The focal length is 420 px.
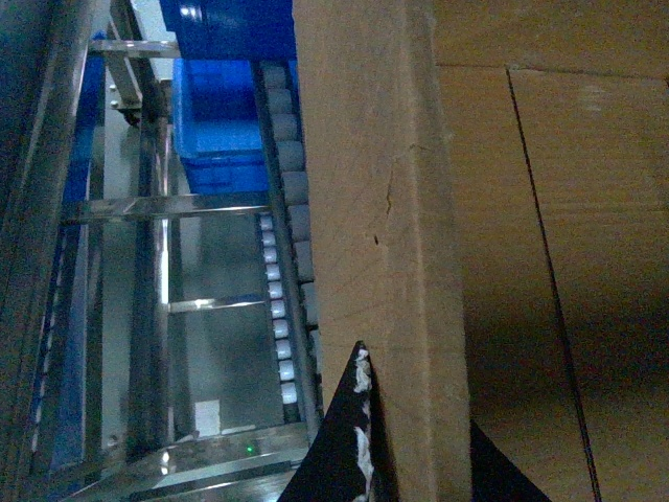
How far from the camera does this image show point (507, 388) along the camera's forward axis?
0.247m

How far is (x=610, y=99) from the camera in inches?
12.46

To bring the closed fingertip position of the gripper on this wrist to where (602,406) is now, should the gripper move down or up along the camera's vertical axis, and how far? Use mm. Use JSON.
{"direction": "down", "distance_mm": 64}

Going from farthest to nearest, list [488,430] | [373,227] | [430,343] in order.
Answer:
[488,430], [373,227], [430,343]

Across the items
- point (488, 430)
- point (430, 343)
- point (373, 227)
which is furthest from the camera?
point (488, 430)

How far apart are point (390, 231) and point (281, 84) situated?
0.423m

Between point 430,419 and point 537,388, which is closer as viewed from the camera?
point 430,419

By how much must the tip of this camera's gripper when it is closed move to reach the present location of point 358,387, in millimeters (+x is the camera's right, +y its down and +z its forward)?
(-7, 0, -24)

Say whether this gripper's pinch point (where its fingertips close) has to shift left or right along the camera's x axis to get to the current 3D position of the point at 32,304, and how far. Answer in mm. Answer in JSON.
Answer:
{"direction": "left", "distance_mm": 246}

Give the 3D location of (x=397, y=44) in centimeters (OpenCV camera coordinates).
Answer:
(0.8, -3.3, 6.4)

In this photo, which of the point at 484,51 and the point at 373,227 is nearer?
the point at 373,227

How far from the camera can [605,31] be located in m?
0.277

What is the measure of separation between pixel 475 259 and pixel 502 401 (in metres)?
0.084

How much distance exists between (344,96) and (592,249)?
0.245 meters

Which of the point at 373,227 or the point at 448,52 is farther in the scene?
the point at 448,52

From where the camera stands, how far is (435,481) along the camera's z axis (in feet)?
0.197

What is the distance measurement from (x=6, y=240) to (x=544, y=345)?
39.6cm

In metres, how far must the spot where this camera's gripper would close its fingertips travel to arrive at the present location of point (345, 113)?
0.059

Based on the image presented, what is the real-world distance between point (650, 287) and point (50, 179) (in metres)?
0.482

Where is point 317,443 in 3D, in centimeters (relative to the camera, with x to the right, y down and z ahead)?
(-0.4, 2.8, 6.5)

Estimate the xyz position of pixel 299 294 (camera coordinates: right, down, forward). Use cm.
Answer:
(-3.6, 2.6, 33.5)

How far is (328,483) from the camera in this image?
58 mm

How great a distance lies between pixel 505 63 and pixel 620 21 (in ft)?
0.231

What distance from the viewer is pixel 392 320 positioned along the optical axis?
0.073 metres

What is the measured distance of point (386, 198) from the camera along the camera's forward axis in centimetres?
7.2

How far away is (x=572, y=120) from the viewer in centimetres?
30.5

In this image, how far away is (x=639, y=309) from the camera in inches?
10.86
